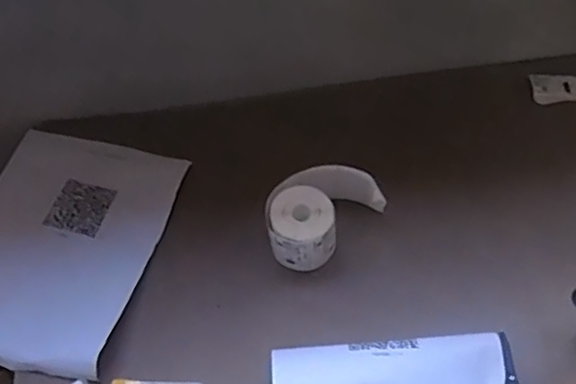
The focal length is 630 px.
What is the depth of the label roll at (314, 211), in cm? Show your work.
Opposite edges: (275, 259), (370, 175)
Actual size: about 13.5 cm
Apparent size = sqrt((370 - 275)^2 + (259 - 175)^2) = 127 px
Distance = focal length * actual size / apparent size = 630 * 13.5 / 127 = 67.0 cm
